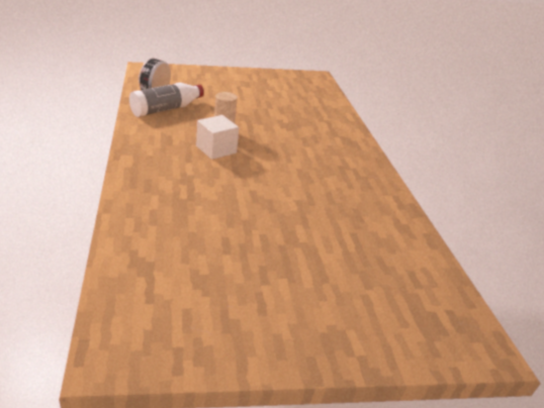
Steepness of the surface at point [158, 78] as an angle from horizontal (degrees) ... 89
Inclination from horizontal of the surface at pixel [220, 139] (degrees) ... 90
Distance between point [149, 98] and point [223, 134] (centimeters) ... 21.5
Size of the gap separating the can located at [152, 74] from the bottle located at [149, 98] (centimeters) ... 1.5
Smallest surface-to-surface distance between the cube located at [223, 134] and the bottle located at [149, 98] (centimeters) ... 14.6
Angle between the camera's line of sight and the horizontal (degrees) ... 35
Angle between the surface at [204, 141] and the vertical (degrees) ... 0
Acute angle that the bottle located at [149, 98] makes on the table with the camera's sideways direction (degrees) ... 40
